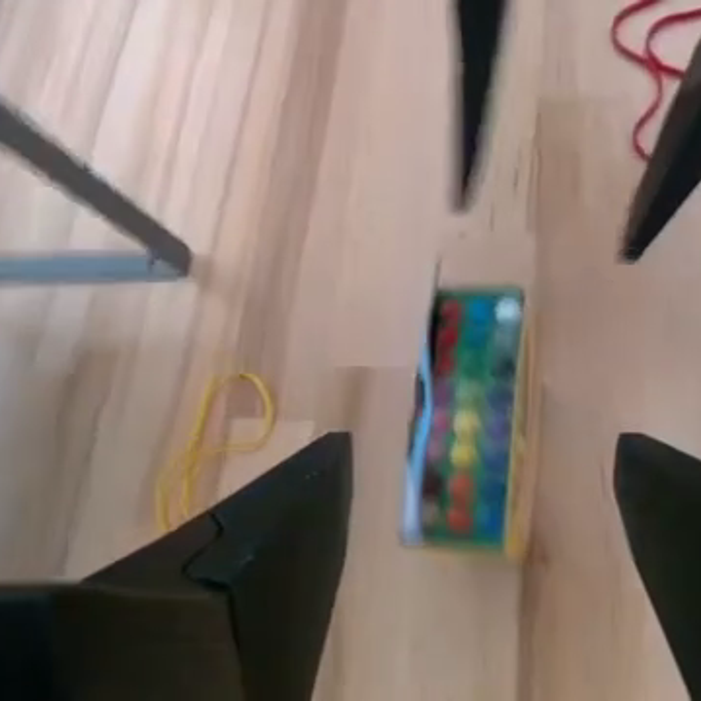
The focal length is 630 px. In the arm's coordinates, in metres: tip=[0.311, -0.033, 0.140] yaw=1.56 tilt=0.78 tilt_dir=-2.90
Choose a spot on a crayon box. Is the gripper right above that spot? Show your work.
Crayon box: at (466, 421)
Going straight down, the gripper lands at: (552, 554)
Gap right in the image ≈ -0.013 m
Gap up in the image ≈ 0.024 m
Image right, in the arm's axes = (cos(yaw), sin(yaw)) = (cos(1.56), sin(1.56)) = (0.011, 1.000)
Image up, in the arm's axes = (-sin(yaw), cos(yaw)) = (-1.000, 0.011)
Move = gap right × image right + gap up × image up = -0.013 × (0.011, 1.000) + 0.024 × (-1.000, 0.011) = (-0.024, -0.013) m
New position = tip + move = (0.311, -0.033) + (-0.024, -0.013) = (0.287, -0.046) m
Length of the move = √((-0.024)² + (-0.013)²) = 0.027 m
Lined up (within 0.02 m)? 0.027 ≥ 0.02, so no
